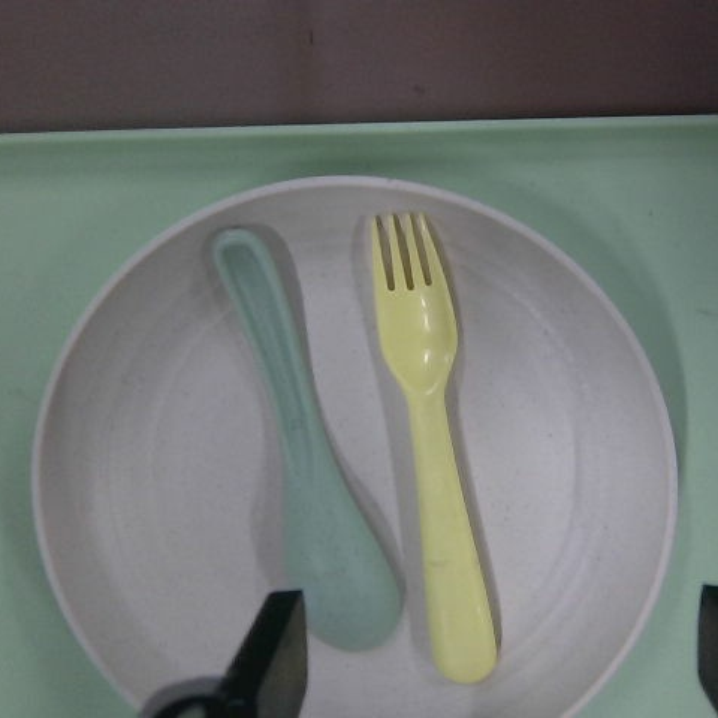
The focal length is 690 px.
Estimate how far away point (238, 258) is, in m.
0.214
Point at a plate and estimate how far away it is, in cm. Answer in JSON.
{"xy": [156, 462], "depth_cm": 23.2}
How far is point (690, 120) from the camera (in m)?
0.222
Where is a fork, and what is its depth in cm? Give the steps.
Pixel: (412, 298)
Endpoints: (398, 215), (476, 681)
Apparent span = √((476 - 398)² + (681 - 215)²) = 472 px
Physical span ≈ 16.2 cm
Depth = focal length · physical span / apparent span = 690 · 16.2 / 472 = 23.7 cm
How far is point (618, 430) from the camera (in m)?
0.226
